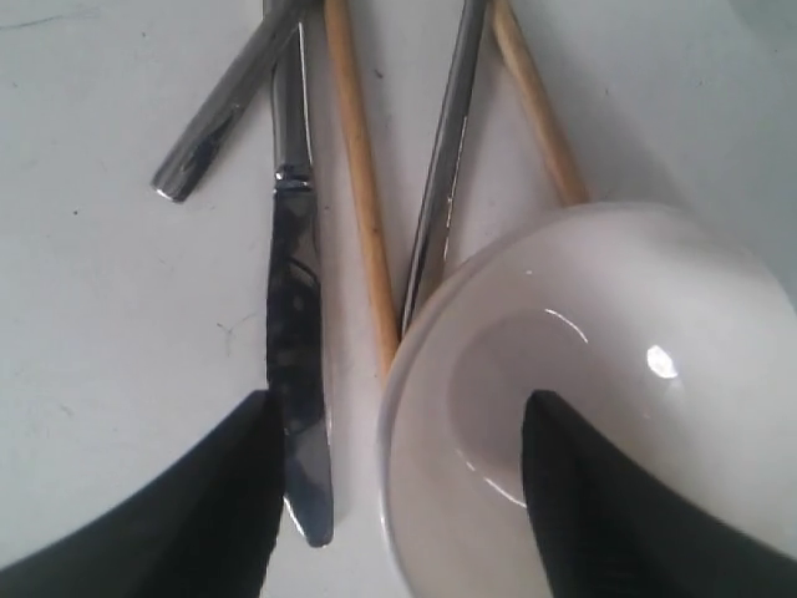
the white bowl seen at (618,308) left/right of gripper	Right.
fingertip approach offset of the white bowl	5.4 cm.
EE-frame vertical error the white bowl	0.3 cm up.
